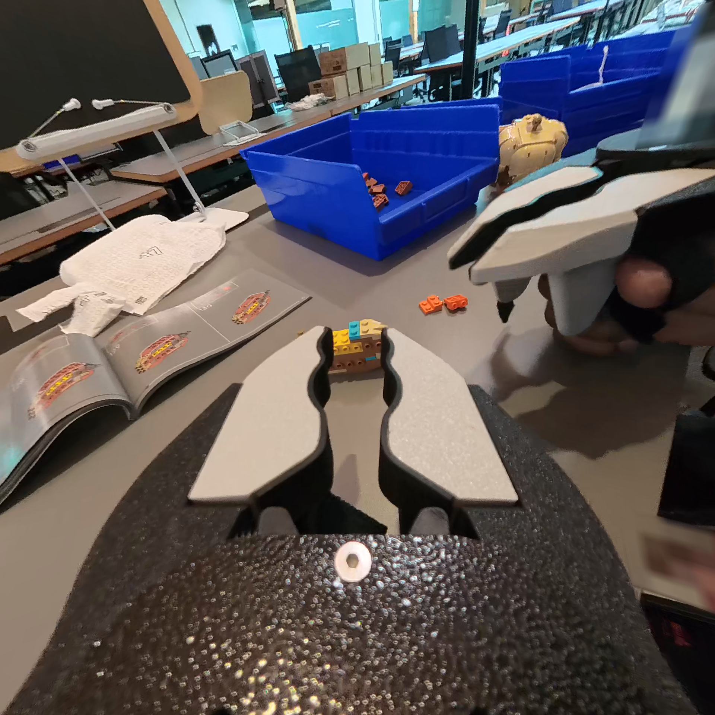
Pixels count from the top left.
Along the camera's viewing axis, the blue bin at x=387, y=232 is 31.1cm out.
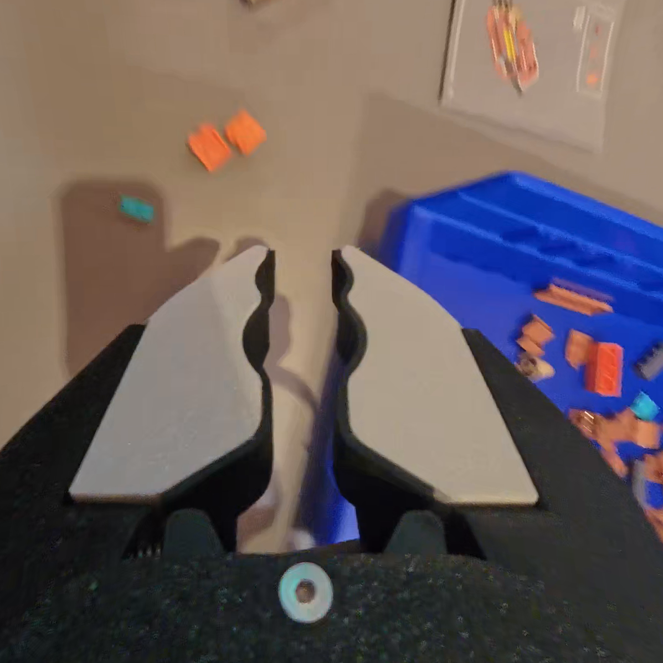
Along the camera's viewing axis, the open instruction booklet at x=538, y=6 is 27.9cm out.
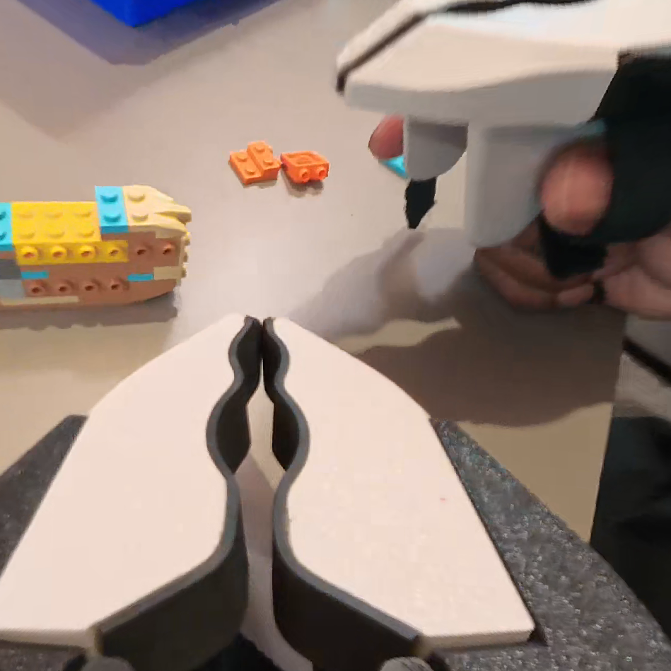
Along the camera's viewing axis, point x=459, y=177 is 28.9cm out.
